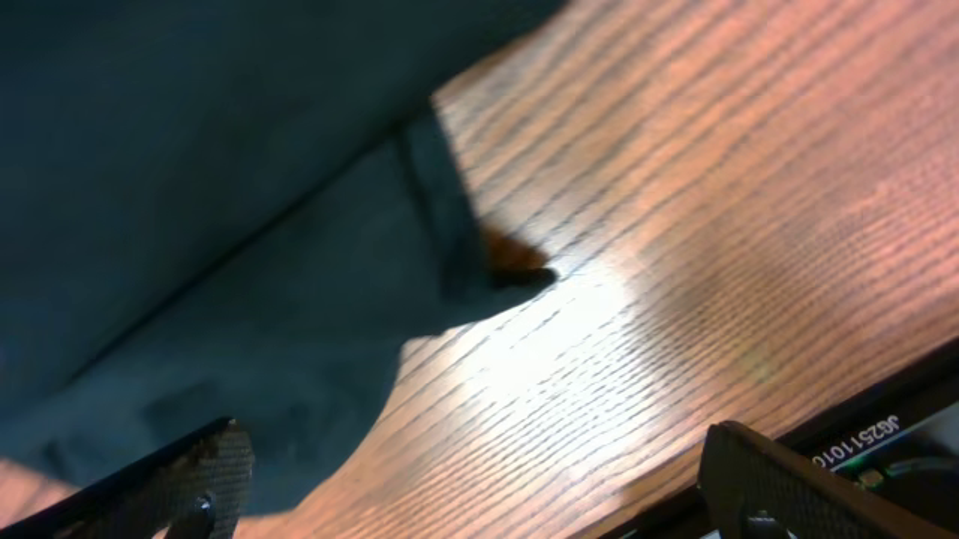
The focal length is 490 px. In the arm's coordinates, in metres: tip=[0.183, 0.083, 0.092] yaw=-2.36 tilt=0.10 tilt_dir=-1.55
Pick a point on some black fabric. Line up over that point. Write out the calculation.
Black fabric: pixel (241, 244)
Where the gripper would land: (459, 263)
Error right in the picture ≈ -0.083 m
Error up in the picture ≈ 0.008 m
Picture right, in the arm's axes = (cos(yaw), sin(yaw)) = (cos(-2.36), sin(-2.36)) = (-0.710, -0.704)
Picture up, in the arm's axes = (-sin(yaw), cos(yaw)) = (0.704, -0.710)
Move = error right × picture right + error up × picture up = -0.083 × (-0.710, -0.704) + 0.008 × (0.704, -0.710) = (0.065, 0.053) m
Goal = tip + move = (0.183, 0.083) + (0.065, 0.053) = (0.248, 0.136) m
Distance to move = √(0.065² + 0.053²) = 0.084 m
Lined up already (within 0.02 m)? 0.084 ≥ 0.02, so no
